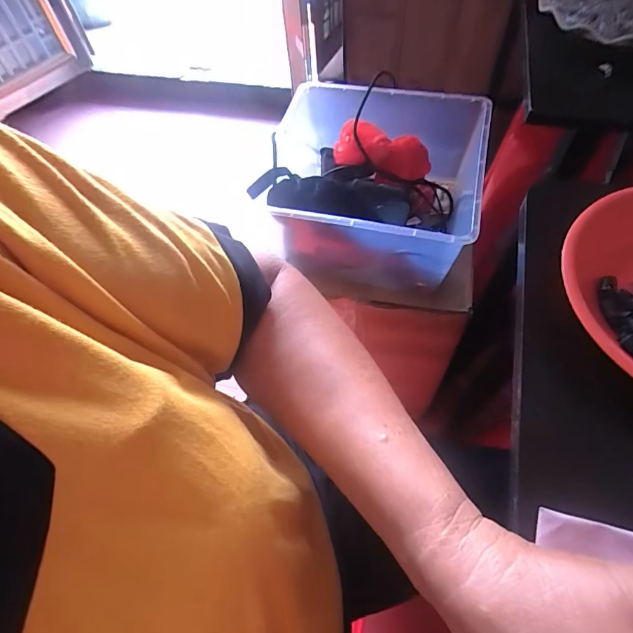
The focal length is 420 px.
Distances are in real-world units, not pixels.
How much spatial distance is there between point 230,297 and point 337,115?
582 millimetres

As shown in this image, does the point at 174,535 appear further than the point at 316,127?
No

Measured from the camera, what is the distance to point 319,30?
63.51 inches

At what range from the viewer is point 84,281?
0.17 m

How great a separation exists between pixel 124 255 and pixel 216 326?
0.07m

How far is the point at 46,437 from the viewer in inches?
5.25

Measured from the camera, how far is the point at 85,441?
140mm

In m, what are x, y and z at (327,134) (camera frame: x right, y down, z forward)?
(0.020, -0.326, 0.772)

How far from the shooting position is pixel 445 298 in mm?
617

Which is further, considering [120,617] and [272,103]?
[272,103]

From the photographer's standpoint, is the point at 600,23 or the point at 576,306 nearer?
the point at 576,306

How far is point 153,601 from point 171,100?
6.651ft

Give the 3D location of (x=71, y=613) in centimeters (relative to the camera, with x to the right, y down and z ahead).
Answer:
(-7.8, 9.4, 13.1)

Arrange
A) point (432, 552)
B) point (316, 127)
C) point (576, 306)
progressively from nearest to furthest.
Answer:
point (432, 552)
point (576, 306)
point (316, 127)

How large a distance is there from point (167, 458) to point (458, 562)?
0.422ft

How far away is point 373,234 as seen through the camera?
0.53m

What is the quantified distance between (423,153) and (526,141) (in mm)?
231

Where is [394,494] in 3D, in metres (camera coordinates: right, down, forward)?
(0.038, 0.086, 0.200)

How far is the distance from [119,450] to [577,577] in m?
0.18

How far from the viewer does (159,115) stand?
190.0cm

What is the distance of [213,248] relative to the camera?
0.26m

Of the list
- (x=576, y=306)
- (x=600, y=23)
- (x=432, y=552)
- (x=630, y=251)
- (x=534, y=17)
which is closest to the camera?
(x=432, y=552)

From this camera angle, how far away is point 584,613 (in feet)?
0.48
